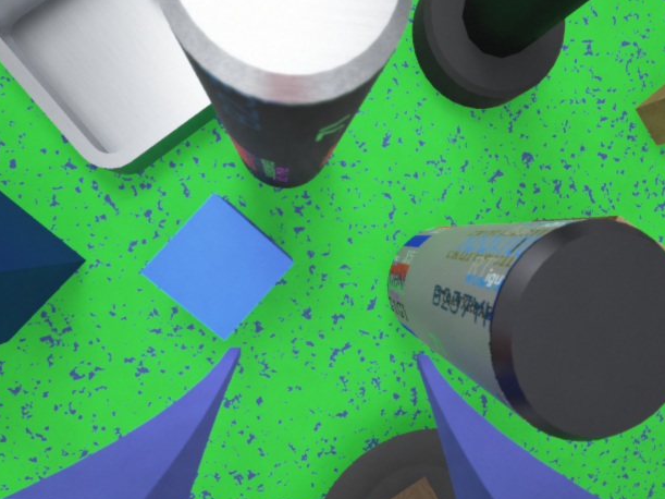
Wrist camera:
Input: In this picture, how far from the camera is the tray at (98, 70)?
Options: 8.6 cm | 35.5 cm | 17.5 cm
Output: 17.5 cm
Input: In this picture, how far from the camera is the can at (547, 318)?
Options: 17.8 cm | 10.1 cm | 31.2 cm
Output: 10.1 cm
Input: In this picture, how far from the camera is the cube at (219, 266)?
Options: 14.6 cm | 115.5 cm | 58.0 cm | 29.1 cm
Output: 14.6 cm
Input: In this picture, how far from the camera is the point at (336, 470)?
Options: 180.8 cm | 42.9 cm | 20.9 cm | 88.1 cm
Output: 20.9 cm
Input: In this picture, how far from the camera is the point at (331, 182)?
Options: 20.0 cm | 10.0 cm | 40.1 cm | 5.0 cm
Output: 20.0 cm
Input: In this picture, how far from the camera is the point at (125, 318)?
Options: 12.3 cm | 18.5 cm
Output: 18.5 cm
